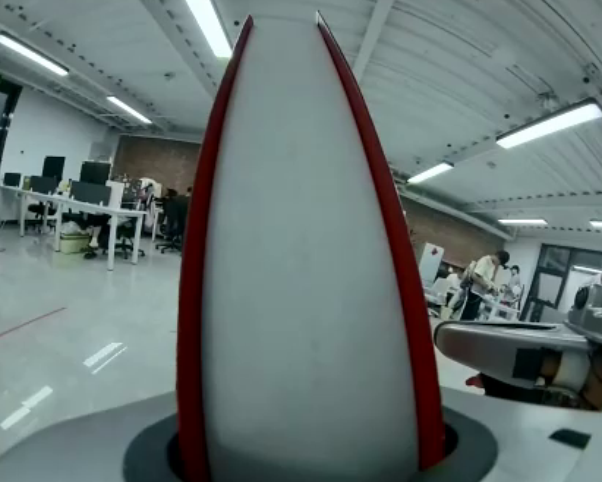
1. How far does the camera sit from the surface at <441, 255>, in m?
About 4.684 m.
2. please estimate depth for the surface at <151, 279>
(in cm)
239.4 cm or so.
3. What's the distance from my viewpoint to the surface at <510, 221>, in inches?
I'd estimate 157.5 in.
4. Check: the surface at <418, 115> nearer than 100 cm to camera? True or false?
False.
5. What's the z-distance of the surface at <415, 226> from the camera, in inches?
Maybe 193.9 in.
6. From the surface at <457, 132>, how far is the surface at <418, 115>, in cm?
That's roughly 62.7 cm.
